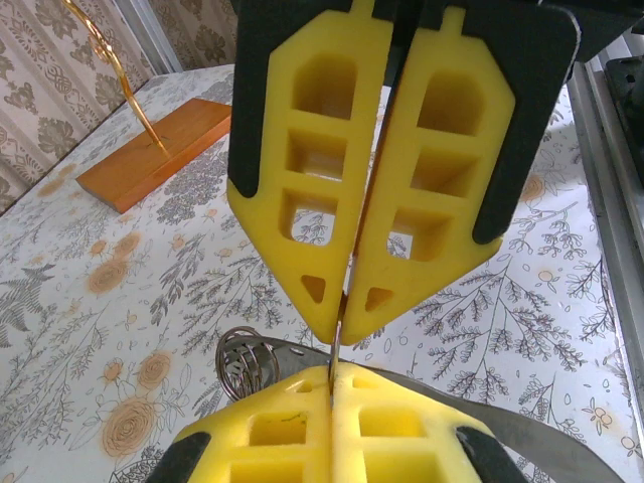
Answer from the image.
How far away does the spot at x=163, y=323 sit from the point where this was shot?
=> about 33.3 centimetres
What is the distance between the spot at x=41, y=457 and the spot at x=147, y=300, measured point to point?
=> about 13.4 centimetres
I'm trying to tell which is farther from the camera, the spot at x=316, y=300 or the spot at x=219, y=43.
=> the spot at x=219, y=43
